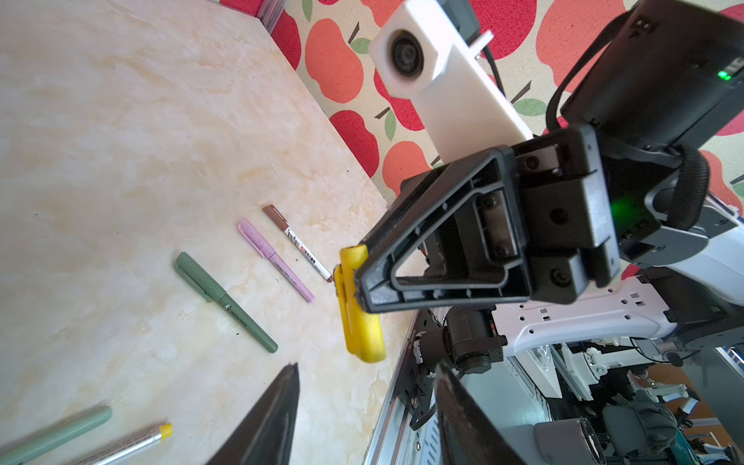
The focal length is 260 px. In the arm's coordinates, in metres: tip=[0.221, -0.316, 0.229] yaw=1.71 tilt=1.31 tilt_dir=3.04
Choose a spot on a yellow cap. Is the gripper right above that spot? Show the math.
Yellow cap: pixel (166, 430)
Spot straight below the gripper: (184, 442)
Error right in the image ≈ -0.017 m
Error up in the image ≈ 0.005 m
Image right, in the arm's axes = (cos(yaw), sin(yaw)) = (cos(1.71), sin(1.71)) = (-0.139, 0.990)
Image up, in the arm's axes = (-sin(yaw), cos(yaw)) = (-0.990, -0.139)
Move = error right × image right + error up × image up = -0.017 × (-0.139, 0.990) + 0.005 × (-0.990, -0.139) = (-0.003, -0.018) m
Goal = tip + move = (0.221, -0.316) + (-0.003, -0.018) = (0.218, -0.334) m
Distance to move = √((-0.003)² + (-0.018)²) = 0.018 m
Lined up (within 0.02 m)? 0.018 < 0.02, so yes
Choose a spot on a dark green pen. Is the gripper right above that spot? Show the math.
Dark green pen: pixel (189, 270)
Spot straight below the gripper: (184, 442)
Error right in the image ≈ -0.053 m
Error up in the image ≈ 0.125 m
Image right, in the arm's axes = (cos(yaw), sin(yaw)) = (cos(1.71), sin(1.71)) = (-0.139, 0.990)
Image up, in the arm's axes = (-sin(yaw), cos(yaw)) = (-0.990, -0.139)
Move = error right × image right + error up × image up = -0.053 × (-0.139, 0.990) + 0.125 × (-0.990, -0.139) = (-0.116, -0.070) m
Goal = tip + move = (0.221, -0.316) + (-0.116, -0.070) = (0.105, -0.386) m
Distance to move = √((-0.116)² + (-0.070)²) = 0.135 m
Lined up (within 0.02 m)? 0.135 ≥ 0.02, so no
